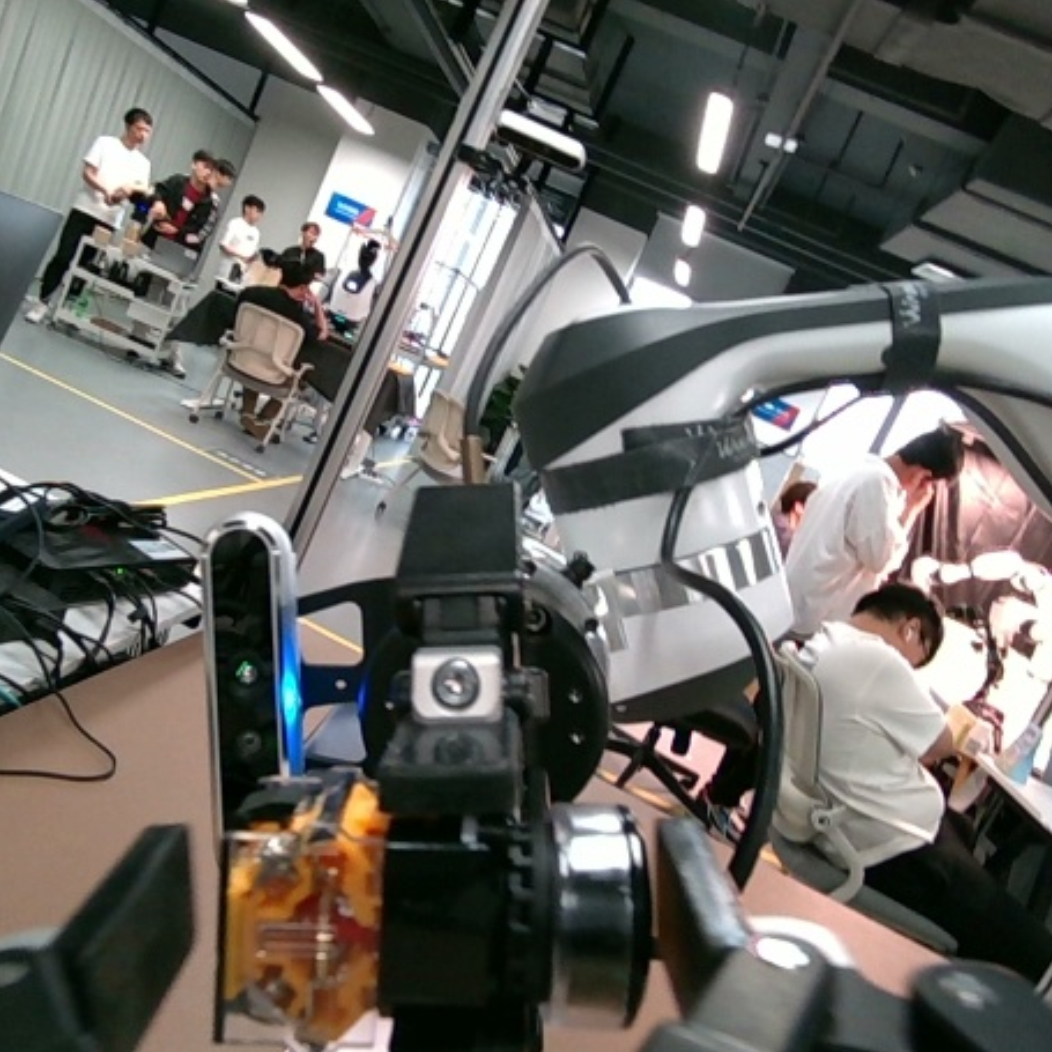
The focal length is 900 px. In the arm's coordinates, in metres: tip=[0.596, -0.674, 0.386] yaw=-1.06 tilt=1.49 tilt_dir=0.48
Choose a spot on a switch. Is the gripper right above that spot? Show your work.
Switch: pixel (299, 914)
Spot straight below the gripper: (428, 848)
Offset right in the picture: about -0.018 m
Offset up in the picture: about -0.018 m
Picture right, in the arm's axes = (cos(yaw), sin(yaw)) = (cos(-1.06), sin(-1.06)) = (0.489, -0.872)
Picture up, in the arm's axes = (-sin(yaw), cos(yaw)) = (0.872, 0.489)
Move = offset right * picture right + offset up * picture up = -0.018 * (0.489, -0.872) + (-0.018) * (0.872, 0.489) = (-0.024, 0.007) m
Target = tip + move = (0.596, -0.674) + (-0.024, 0.007) = (0.572, -0.667) m
Length of the move = sqrt((-0.024)^2 + 0.007^2) = 0.025 m
Lined up (within 0.02 m)? 0.025 >= 0.02, so no
